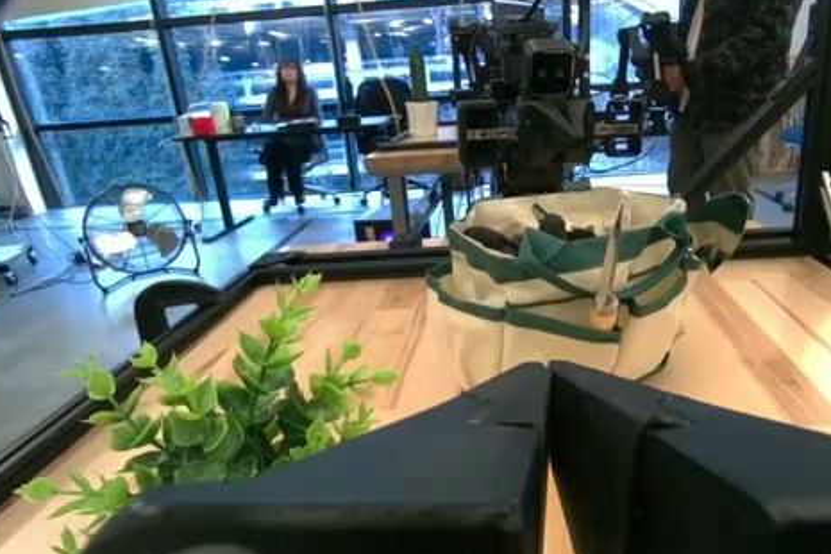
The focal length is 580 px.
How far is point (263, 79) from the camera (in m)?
4.393
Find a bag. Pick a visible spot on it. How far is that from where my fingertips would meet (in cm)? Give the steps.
Where the fingertips would meet: pixel (547, 390), depth ≈ 11.0 cm
Bag: pixel (570, 288), depth ≈ 36.8 cm
Forward = object depth - fingertip depth = 36.8 - 11.0 = 25.8 cm
Right of the fingertips ≈ 3.9 cm
Down from the fingertips ≈ -2.0 cm
Distance = √(forward² + right² + down²) = √(25.8² + 3.9² + (-2.0)²) = 26.2 cm
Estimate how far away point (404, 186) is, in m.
2.109
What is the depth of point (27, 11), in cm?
438.9
